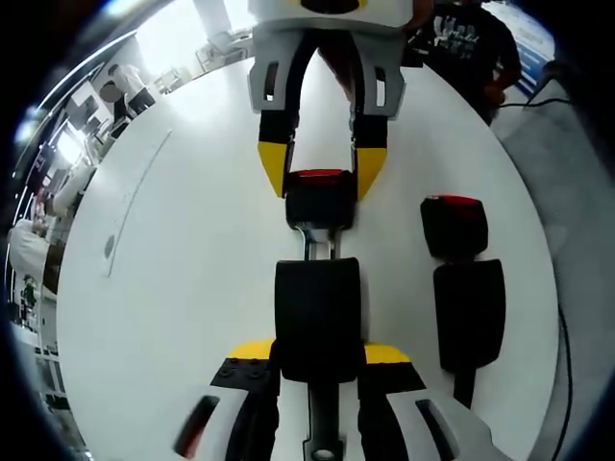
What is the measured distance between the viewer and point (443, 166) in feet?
0.539

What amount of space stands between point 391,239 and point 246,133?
0.205m

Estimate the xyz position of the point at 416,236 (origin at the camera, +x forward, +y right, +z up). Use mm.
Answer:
(142, 76, 6)

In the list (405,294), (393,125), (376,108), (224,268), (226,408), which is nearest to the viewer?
(226,408)

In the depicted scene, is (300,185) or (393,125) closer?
(300,185)

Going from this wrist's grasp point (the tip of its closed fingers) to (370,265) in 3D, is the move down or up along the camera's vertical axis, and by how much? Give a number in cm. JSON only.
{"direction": "up", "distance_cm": 4.4}

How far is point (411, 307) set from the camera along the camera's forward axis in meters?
0.124

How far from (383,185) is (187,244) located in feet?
0.602

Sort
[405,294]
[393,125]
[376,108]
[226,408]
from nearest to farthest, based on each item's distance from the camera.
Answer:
1. [226,408]
2. [376,108]
3. [405,294]
4. [393,125]

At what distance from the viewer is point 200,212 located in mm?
173

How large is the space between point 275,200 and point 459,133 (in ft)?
0.789

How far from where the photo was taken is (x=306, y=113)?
0.695ft

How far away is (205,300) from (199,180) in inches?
5.23

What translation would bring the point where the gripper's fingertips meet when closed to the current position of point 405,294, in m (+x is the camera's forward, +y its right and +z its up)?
(0.013, 0.058, 0.024)

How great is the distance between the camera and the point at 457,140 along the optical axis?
7.00 inches

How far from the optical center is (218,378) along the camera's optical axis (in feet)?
0.208

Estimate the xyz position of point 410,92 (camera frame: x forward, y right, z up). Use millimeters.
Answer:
(222, 145, 234)

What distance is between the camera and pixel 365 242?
0.476ft

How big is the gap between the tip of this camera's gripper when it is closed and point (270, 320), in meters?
0.039

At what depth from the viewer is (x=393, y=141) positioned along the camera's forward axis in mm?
181

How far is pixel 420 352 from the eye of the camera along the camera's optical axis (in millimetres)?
112

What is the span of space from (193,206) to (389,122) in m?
0.234

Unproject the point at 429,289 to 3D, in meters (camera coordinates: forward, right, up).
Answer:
(0.127, 0.080, -0.032)

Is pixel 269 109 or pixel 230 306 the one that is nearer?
pixel 269 109

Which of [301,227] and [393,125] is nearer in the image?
[301,227]

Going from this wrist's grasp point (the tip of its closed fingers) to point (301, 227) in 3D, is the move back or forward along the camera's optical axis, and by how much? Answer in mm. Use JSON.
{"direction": "forward", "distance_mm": 28}

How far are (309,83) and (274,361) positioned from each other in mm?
356
